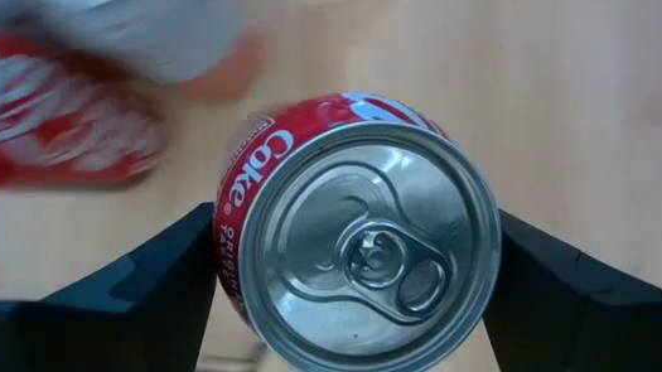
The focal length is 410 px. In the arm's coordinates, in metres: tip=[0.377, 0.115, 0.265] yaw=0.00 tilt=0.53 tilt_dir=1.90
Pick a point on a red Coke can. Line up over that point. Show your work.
Red Coke can: at (357, 238)
Spot straight below the gripper: (328, 220)
Offset right in the picture ≈ 0.009 m
Offset up in the picture ≈ -0.003 m
Picture right, in the arm's axes = (cos(yaw), sin(yaw)) = (cos(0.00), sin(0.00)) = (1.000, 0.000)
Picture up, in the arm's axes = (-sin(yaw), cos(yaw)) = (0.000, 1.000)
Move = offset right × picture right + offset up × picture up = 0.009 × (1.000, 0.000) + (-0.003) × (0.000, 1.000) = (0.009, -0.003) m
Goal = tip + move = (0.377, 0.115) + (0.009, -0.003) = (0.386, 0.112) m
Length of the move = √(0.009² + (-0.003)²) = 0.009 m
Lined up before moving (within 0.02 m)? 0.009 < 0.02, so yes
